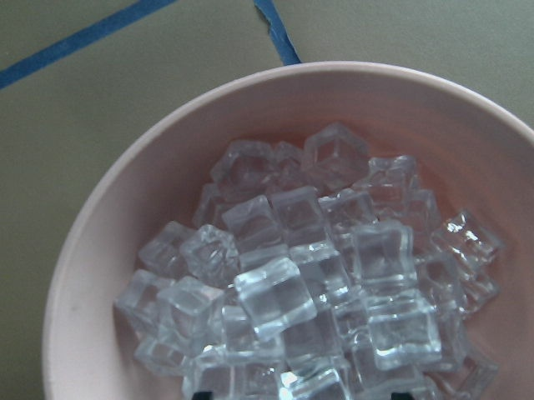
> Quick check: the ice at (275, 297) wider than 0.04 metres? True or false?
False.
> If I drew a straight line from the pink bowl at (473, 150) to the ice at (275, 297), how long would it be? Answer in a sentence.
A string stretched from the pink bowl at (473, 150) to the ice at (275, 297) would measure 0.097 metres.
> Depth estimate for the ice at (275, 297), please. Answer in a sentence.
From the lens, the ice at (275, 297) is about 0.144 metres away.
> What is the distance between the camera and the pink bowl? Answer in a sentence.
The camera's distance to the pink bowl comes out to 0.152 metres.
